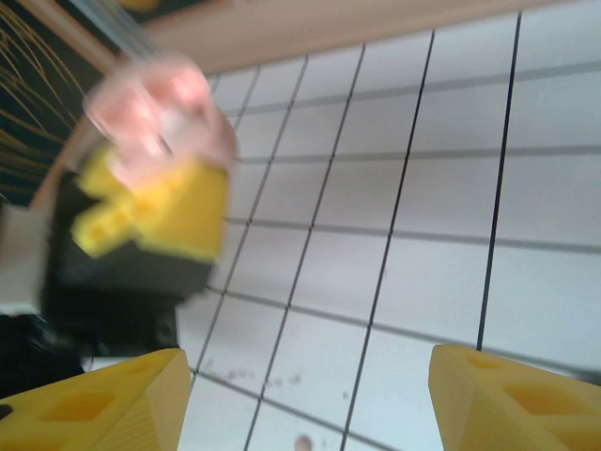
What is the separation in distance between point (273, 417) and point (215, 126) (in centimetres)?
33.4

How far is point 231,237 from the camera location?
514 mm

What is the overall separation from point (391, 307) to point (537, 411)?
12.01 inches

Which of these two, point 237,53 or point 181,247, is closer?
point 181,247

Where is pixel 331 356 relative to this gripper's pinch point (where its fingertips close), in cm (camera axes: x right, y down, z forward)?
(3.0, 9.4, 28.2)

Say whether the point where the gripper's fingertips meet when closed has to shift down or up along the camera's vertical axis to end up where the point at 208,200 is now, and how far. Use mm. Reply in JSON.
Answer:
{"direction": "up", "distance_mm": 45}

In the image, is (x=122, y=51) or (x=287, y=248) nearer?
(x=287, y=248)

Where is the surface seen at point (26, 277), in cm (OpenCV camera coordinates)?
(-11.6, 2.0, 15.5)

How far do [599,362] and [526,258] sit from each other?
3.66 inches

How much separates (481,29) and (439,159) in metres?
0.193

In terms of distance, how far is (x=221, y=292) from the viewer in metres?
0.480

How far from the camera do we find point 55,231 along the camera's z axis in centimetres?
16.3

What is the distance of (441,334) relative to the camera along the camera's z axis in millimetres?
335

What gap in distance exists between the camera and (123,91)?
13.2 centimetres

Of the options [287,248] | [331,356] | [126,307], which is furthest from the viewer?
[287,248]

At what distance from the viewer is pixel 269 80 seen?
626mm

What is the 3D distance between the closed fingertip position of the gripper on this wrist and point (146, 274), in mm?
86

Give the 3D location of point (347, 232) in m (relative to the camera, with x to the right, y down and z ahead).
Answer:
(0.055, 0.004, 0.429)

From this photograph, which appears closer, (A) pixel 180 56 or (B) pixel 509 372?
(B) pixel 509 372

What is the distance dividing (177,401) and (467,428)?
0.208 ft

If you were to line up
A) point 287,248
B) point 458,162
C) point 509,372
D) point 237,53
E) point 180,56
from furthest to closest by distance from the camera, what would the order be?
point 180,56 → point 237,53 → point 287,248 → point 458,162 → point 509,372

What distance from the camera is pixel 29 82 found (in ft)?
1.961

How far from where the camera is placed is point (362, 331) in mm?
371

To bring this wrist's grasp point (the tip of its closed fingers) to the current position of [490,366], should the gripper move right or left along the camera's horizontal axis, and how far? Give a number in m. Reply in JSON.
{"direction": "right", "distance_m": 0.037}

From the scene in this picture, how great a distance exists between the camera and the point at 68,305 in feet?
0.485

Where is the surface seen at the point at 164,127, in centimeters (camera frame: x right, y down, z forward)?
(-4.7, -3.5, 12.8)

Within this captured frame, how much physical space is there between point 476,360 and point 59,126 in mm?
751
